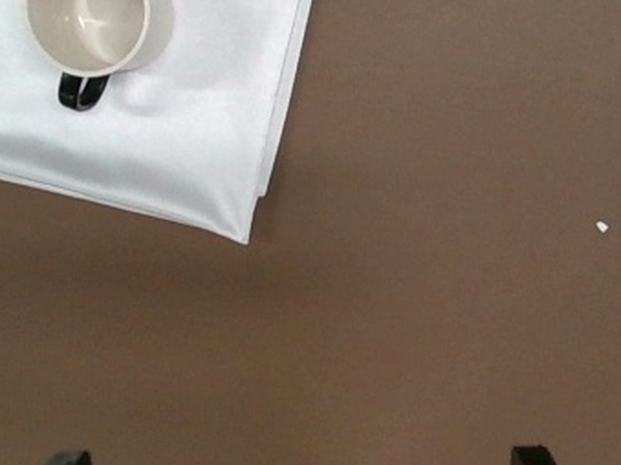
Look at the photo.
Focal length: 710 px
The image puts the point at (477, 253) at a depth of 24.3 in.
Seen from the camera, the point at (524, 2) lies at a depth of 22.4 in.
Looking through the camera, the point at (72, 323) is about 26.1 in away.
The actual distance between the point at (310, 107) and the point at (477, 253) is close to 7.6 in.
